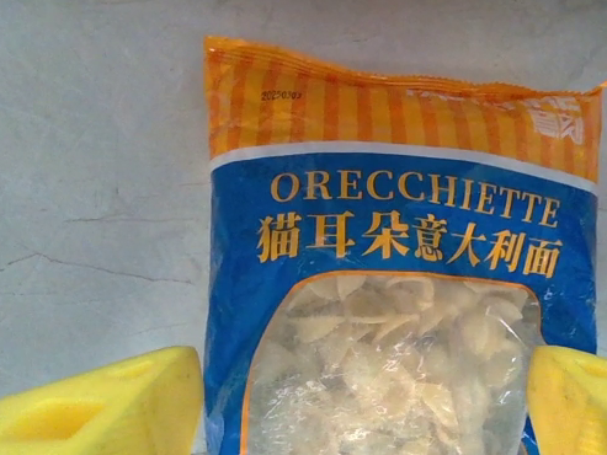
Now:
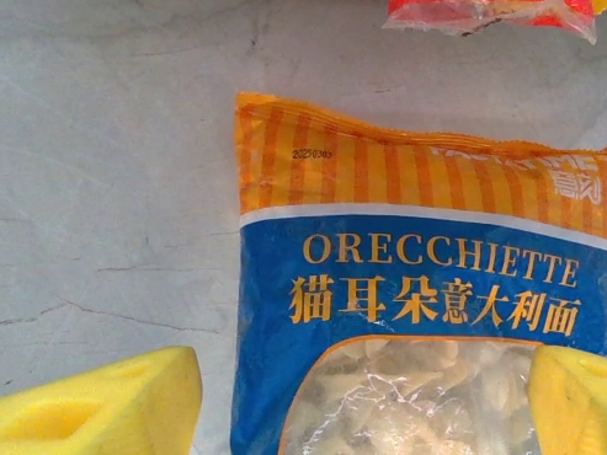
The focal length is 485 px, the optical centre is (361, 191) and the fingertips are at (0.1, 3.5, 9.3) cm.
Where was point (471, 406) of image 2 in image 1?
[446, 345]
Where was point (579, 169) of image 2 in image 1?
[560, 109]
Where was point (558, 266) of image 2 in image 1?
[537, 205]
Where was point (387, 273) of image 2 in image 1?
[356, 209]
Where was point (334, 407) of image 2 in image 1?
[304, 347]
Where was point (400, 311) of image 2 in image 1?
[370, 246]
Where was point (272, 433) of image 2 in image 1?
[241, 372]
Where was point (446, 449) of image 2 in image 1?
[419, 386]
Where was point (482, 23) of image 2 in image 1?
out of view
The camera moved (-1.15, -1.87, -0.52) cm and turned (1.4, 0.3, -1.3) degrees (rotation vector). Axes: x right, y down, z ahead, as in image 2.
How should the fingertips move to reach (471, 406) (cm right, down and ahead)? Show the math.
In image 1: (446, 345)
Lens distortion: small
With the camera's turn undone = (446, 345) rotated by (-1.4, -0.3, 1.3) degrees = (440, 360)
Disparity in y = 360 − 406 = -46 px
Pixels from centre = 360 − 191 = 169 px
Depth = (focal length × move down − pixels from centre × move ahead) / disparity = (485 × (-1.87) − 169 × (-0.52)) / (-46) = (-906.95 − (-87.88)) / (-46) = -819.07 / (-46) = 17.8 cm
Right of the camera = (x − centre x) × depth / focal length = (471 − 361) × 17.8 / 485 = 4.0 cm
Down from the camera = (y − centre y) × depth / focal length = (406 − 191) × 17.8 / 485 = 7.9 cm
Offset = (right, down, depth) − fingertips = (4.0, 7.9, 17.8) − (0.1, 3.5, 9.3) = (3.9, 4.4, 8.5) cm
Between the fingers? no
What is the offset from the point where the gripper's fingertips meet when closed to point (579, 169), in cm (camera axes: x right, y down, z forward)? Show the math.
In image 1: (560, 109)
Lens distortion: small
With the camera's turn undone = (560, 109) rotated by (-1.4, -0.3, 1.3) degrees = (558, 126)
Disparity in y = 126 − 169 = -43 px
Pixels from centre = 126 − 191 = -65 px
Depth = (focal length × move down − pixels from centre × move ahead) / disparity = (485 × (-1.87) − (-65) × (-0.52)) / (-43) = (-906.95 − 33.8) / (-43) = -940.75 / (-43) = 21.9 cm
Right of the camera = (x − centre x) × depth / focal length = (579 − 361) × 21.9 / 485 = 9.8 cm
Down from the camera = (y − centre y) × depth / focal length = (169 − 191) × 21.9 / 485 = -1.0 cm
Offset = (right, down, depth) − fingertips = (9.8, -1.0, 21.9) − (0.1, 3.5, 9.3) = (9.7, -4.5, 12.6) cm
Between the fingers? no
